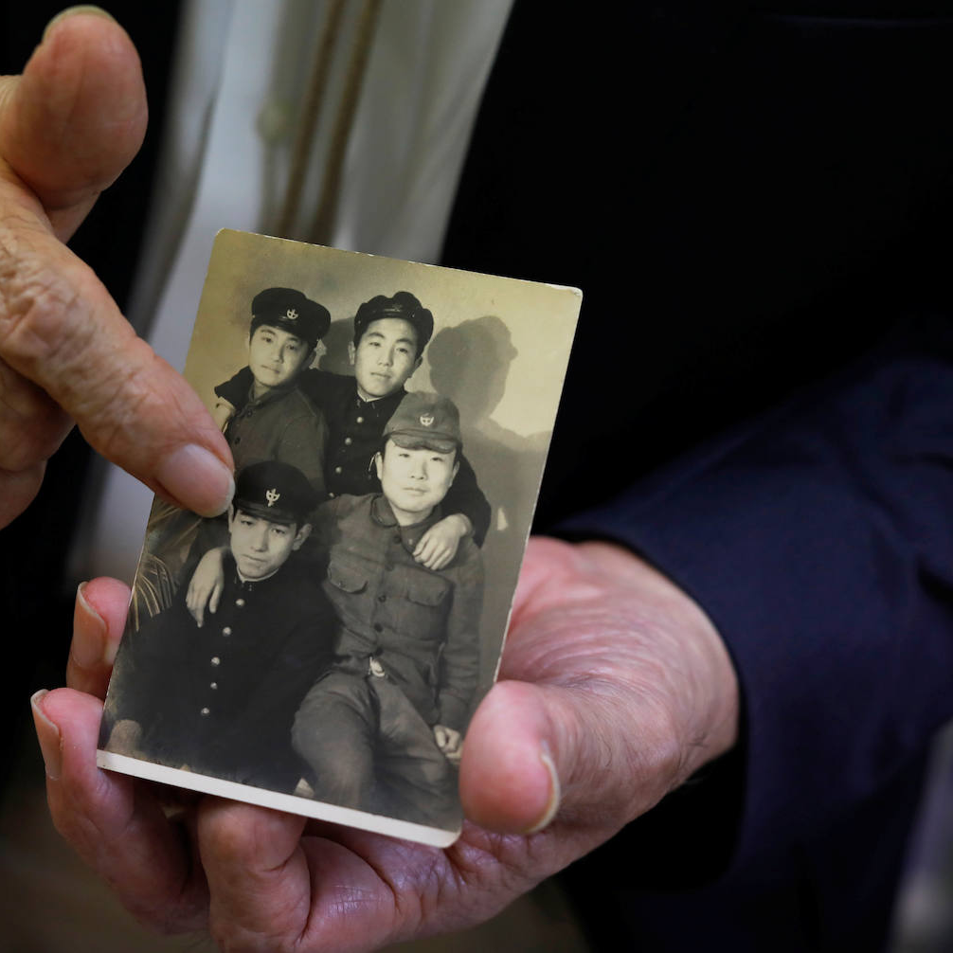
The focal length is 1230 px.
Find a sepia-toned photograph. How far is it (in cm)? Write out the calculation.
Pixel: (342, 532)
Endpoints: (264, 803), (421, 267)
Size in the image = √((421 − 264)² + (803 − 267)²) = 559 px
True size ≈ 10.2 cm
Distance = focal length × true size ÷ size in the image = 1230 × 10.2 ÷ 559 = 22.4 cm
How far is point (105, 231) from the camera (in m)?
0.294
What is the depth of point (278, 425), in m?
0.228
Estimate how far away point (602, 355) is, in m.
0.306
